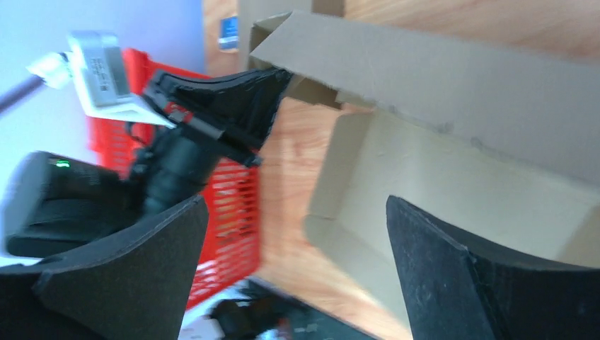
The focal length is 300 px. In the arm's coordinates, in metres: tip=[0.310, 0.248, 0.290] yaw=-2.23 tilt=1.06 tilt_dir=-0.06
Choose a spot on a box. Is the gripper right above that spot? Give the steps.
Box: pixel (482, 159)
Going straight down, the gripper lands at: (468, 171)
Error right in the image ≈ 0.014 m
Error up in the image ≈ 0.013 m
Image right, in the arm's axes = (cos(yaw), sin(yaw)) = (cos(-2.23), sin(-2.23)) = (-0.612, -0.790)
Image up, in the arm's axes = (-sin(yaw), cos(yaw)) = (0.790, -0.612)
Move = error right × image right + error up × image up = 0.014 × (-0.612, -0.790) + 0.013 × (0.790, -0.612) = (0.002, -0.019) m
Target = tip + move = (0.310, 0.248) + (0.002, -0.019) = (0.312, 0.229) m
Distance to move = √(0.002² + (-0.019)²) = 0.019 m
Lined up (within 0.02 m)? 0.019 < 0.02, so yes
